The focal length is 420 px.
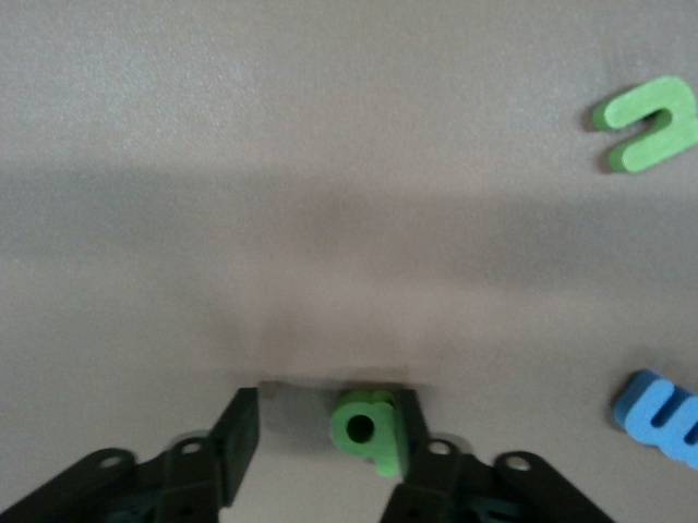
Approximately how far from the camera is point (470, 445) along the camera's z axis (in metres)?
0.156

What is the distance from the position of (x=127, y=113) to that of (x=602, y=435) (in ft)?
0.650

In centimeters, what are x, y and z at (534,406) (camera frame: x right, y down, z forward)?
(6.6, 5.1, 15.1)

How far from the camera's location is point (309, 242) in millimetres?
142

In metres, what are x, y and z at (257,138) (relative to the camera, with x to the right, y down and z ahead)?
(-0.030, -0.041, 0.134)

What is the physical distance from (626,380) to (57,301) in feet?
0.674

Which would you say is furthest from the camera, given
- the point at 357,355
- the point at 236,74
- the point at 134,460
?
the point at 357,355

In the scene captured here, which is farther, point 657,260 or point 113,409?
point 113,409

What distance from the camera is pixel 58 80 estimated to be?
0.439ft

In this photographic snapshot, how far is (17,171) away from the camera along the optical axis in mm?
142

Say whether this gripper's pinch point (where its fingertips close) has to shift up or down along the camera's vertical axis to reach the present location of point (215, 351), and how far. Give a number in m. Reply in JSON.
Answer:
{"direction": "up", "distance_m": 0.031}

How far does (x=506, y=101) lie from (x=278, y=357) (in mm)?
114

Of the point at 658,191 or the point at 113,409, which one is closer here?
the point at 658,191

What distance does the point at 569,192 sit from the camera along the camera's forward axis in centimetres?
13.2

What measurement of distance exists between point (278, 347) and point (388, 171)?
0.072m

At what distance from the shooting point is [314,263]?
0.143m

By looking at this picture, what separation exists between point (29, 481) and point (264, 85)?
18.4 centimetres

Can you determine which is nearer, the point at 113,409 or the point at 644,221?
the point at 644,221

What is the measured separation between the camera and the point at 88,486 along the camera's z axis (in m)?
0.097

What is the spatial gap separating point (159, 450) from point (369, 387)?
0.088 metres

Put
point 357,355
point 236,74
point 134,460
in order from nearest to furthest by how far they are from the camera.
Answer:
point 134,460, point 236,74, point 357,355

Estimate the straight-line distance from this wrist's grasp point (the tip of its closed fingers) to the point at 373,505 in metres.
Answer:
0.037

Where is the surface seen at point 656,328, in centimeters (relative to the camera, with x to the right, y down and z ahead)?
(10.2, 2.1, 14.1)

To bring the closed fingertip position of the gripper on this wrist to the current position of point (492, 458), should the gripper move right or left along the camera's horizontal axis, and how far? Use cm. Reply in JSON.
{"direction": "right", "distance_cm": 6.3}

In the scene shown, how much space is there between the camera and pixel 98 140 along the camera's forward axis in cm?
13.8

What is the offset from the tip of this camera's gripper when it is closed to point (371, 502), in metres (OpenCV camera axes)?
(0.018, 0.031, 0.001)

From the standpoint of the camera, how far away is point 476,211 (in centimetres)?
13.6
